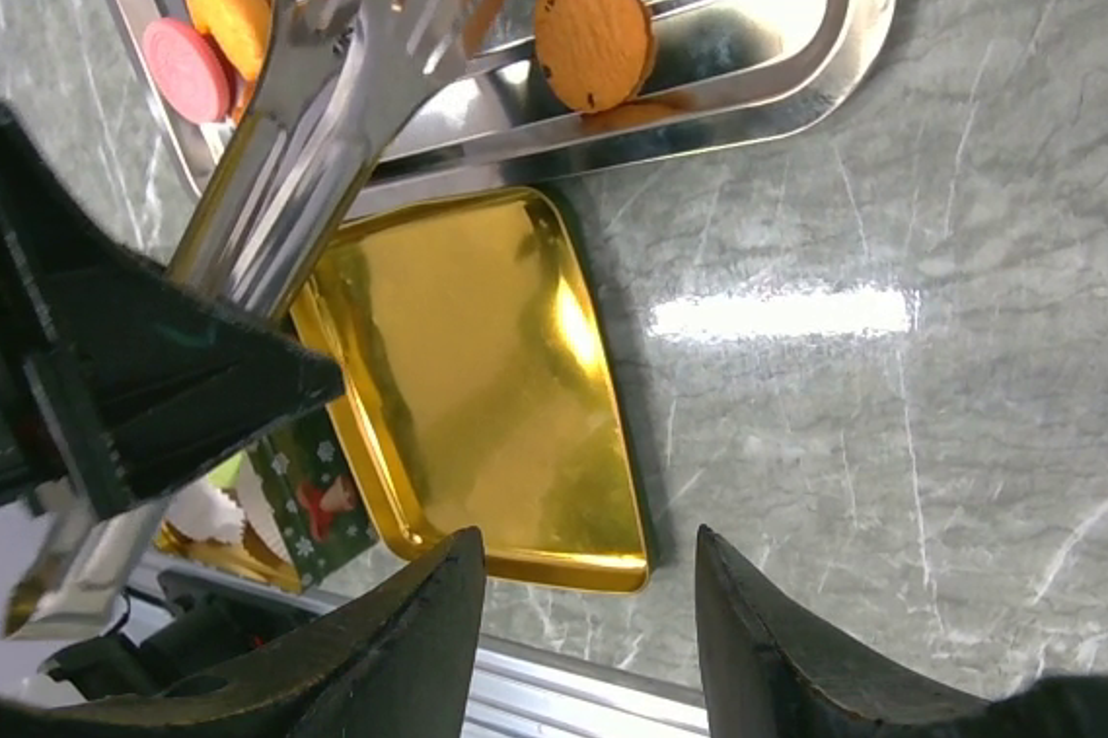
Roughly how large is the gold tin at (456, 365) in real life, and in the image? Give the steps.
Physical size: about 17.9 cm
Opposite edges: (417, 207), (510, 578)
Size in pixels = sqrt((510 - 417)^2 + (578 - 207)^2) = 382 px
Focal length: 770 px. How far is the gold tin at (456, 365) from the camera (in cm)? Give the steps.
Distance = focal length * physical size / size in pixels = 770 * 17.9 / 382 = 36.1 cm
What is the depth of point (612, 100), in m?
0.249
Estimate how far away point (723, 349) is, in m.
0.275
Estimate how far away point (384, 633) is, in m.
0.093
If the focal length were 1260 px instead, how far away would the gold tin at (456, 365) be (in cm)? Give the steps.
Distance = focal length * physical size / size in pixels = 1260 * 17.9 / 382 = 59.0 cm
